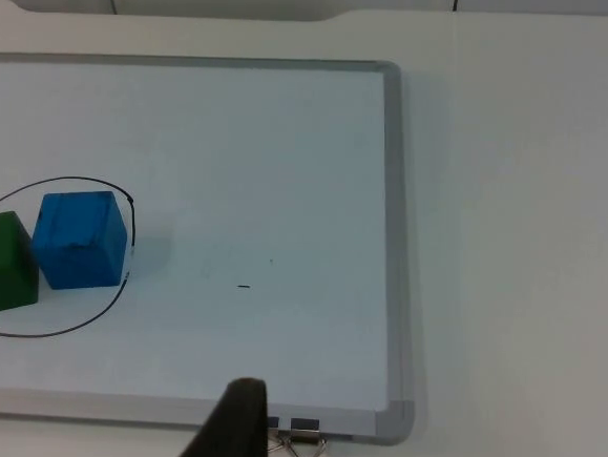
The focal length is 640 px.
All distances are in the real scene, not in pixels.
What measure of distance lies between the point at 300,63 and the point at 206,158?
0.158 metres

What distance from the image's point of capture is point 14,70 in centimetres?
65.2

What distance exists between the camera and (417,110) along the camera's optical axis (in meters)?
0.605

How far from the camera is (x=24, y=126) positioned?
0.593 m

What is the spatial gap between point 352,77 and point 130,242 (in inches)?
10.80

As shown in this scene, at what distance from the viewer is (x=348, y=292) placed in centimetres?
46.2

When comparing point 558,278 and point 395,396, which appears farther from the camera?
point 558,278

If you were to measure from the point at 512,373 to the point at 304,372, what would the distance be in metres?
0.137

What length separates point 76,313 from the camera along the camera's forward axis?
45.5 cm

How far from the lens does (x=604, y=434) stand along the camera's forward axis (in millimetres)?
394

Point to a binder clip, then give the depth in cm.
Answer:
(307, 443), 39.4 cm

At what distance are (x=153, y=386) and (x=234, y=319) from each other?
0.071 m

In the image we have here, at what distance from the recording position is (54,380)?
0.421 meters

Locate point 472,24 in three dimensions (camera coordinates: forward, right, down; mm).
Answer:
(697, 178, -217)

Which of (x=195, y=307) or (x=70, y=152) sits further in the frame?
(x=70, y=152)

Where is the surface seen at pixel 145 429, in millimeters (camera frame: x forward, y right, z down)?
(401, -100, 127)

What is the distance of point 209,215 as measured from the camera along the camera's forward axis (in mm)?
515

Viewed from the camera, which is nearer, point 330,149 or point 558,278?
point 558,278
